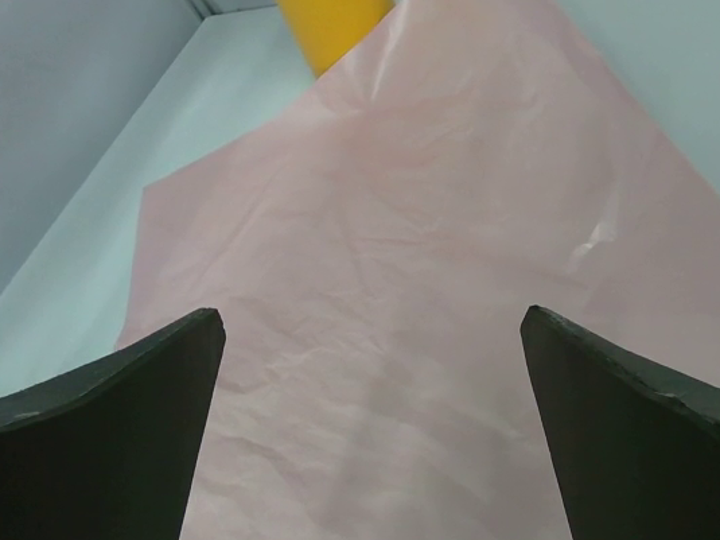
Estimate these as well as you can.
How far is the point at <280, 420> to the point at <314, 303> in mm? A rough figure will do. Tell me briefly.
Around 106 mm, point to point.
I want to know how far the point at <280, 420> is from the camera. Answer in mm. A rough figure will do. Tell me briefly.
422 mm, roughly.
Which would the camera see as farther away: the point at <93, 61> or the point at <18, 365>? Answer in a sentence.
It would be the point at <93, 61>.
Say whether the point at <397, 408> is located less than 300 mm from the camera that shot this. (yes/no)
no
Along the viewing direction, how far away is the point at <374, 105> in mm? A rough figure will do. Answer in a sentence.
The depth is 567 mm.
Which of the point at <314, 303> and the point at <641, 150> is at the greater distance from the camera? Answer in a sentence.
The point at <314, 303> is further.
